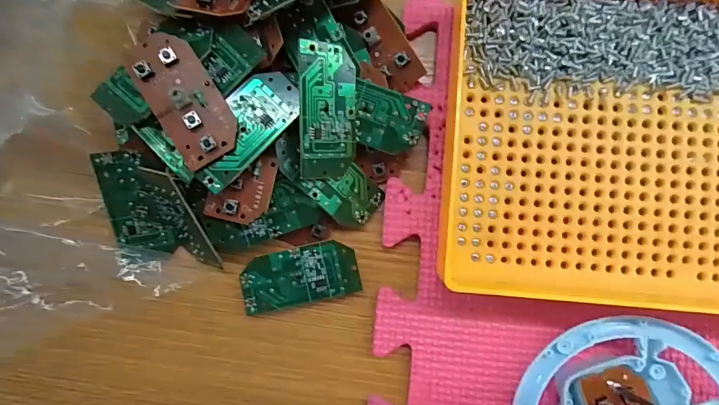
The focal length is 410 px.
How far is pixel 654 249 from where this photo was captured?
0.19m

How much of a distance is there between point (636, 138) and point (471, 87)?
82 mm

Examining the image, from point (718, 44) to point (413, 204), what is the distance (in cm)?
16.0

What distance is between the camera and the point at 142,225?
0.683 feet

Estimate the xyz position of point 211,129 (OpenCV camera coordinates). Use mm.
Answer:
(-65, -32, 181)

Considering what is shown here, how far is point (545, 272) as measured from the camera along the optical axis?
19.5cm

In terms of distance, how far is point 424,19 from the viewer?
21.5cm

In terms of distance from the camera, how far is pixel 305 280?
209mm

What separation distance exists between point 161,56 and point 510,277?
0.19m

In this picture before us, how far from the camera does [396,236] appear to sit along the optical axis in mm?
210

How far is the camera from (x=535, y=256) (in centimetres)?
19.5

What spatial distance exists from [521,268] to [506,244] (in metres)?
0.01

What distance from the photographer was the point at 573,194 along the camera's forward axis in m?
0.20

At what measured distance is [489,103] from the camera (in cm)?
20.1

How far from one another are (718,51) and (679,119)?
0.04 m

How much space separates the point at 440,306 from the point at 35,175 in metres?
0.21

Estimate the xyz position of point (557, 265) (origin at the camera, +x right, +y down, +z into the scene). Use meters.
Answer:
(0.094, 0.030, 0.194)

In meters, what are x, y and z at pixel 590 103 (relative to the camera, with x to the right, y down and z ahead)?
(0.112, -0.048, 0.199)
